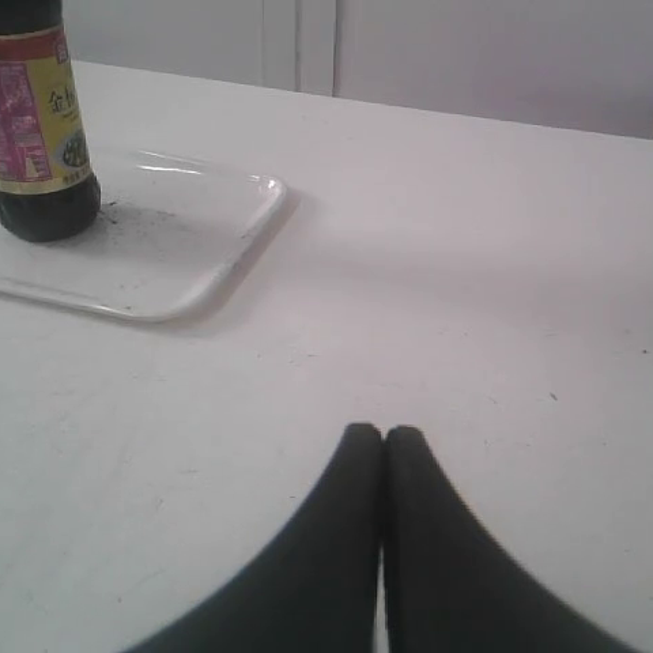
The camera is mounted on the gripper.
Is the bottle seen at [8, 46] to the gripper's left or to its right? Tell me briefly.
Hmm, left.
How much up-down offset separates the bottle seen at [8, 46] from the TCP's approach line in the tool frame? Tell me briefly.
Just 72 millimetres up.
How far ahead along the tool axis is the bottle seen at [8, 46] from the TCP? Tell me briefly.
About 290 millimetres, forward only.
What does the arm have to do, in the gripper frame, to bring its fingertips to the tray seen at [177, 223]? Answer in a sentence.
You'd move 139 millimetres to the left, 43 millimetres down and 358 millimetres forward.
